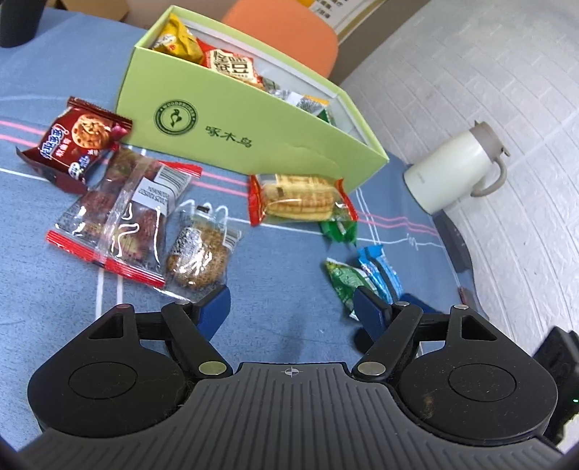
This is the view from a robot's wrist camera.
**Find a small green packet. Give the pixel, then the depth in cm.**
338,231, 27.9 cm

**Where in the image do you see a chocolate cookie packet, and how far from the camera (in cm)?**
83,137, 14.1 cm

**At which pixel can you see a blue packet, and how far away, in cm?**
380,274, 28.1 cm

